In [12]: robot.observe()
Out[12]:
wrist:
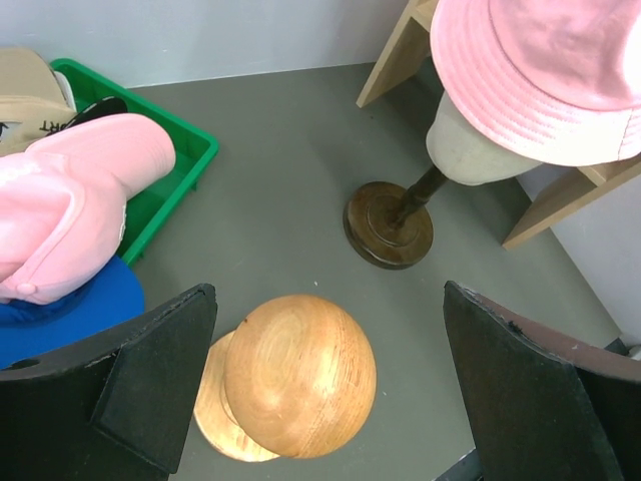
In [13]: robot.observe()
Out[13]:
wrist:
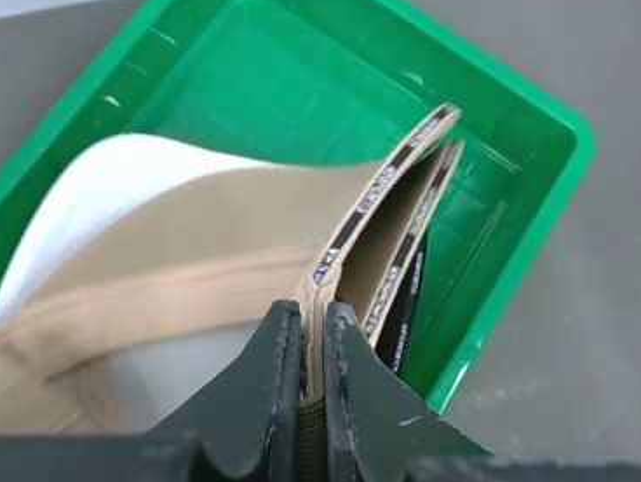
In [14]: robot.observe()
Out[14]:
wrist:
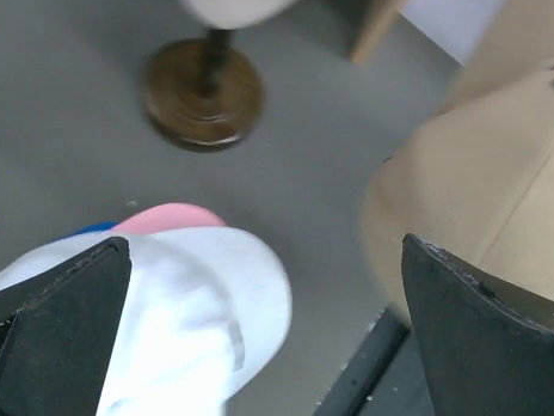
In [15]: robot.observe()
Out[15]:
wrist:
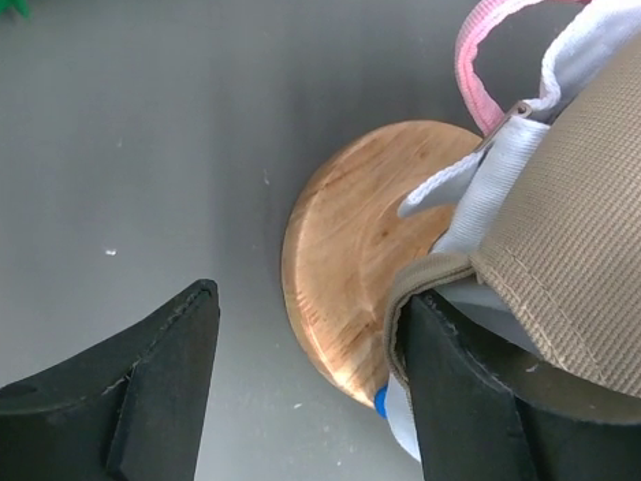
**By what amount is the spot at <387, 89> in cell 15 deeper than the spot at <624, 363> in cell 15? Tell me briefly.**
Just about 195 millimeters.

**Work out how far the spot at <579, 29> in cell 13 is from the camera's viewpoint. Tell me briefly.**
Close to 463 millimeters.

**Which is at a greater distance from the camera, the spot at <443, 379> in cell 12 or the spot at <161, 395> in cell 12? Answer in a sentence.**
The spot at <443, 379> in cell 12 is the farther one.

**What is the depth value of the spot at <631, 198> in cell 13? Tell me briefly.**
Maybe 439 millimeters.

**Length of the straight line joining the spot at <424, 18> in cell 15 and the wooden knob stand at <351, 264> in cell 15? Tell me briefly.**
Around 148 millimeters, point to point.

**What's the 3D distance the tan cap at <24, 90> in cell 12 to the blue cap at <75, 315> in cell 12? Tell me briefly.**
Close to 253 millimeters.

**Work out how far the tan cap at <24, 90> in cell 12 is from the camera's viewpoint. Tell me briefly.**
Depth: 421 millimeters.

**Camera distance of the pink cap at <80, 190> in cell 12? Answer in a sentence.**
I'd say 355 millimeters.

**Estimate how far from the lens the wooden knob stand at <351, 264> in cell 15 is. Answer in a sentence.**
It's roughly 257 millimeters from the lens.

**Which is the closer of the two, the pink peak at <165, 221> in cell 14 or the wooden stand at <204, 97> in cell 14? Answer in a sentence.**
That's the pink peak.

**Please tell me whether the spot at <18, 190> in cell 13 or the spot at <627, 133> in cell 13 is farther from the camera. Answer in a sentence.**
I'd go with the spot at <627, 133> in cell 13.

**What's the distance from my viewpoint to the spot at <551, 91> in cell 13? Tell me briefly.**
About 449 millimeters from the camera.

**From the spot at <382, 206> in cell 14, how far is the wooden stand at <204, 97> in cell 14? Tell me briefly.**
approx 358 millimeters

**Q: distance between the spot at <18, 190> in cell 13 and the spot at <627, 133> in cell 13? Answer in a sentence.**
They're about 374 millimeters apart.

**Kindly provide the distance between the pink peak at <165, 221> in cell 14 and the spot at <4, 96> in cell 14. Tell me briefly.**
Close to 280 millimeters.

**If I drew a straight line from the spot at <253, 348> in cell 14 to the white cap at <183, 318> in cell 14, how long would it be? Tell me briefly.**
Roughly 140 millimeters.

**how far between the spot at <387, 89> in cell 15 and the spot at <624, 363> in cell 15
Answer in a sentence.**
My estimate is 221 millimeters.

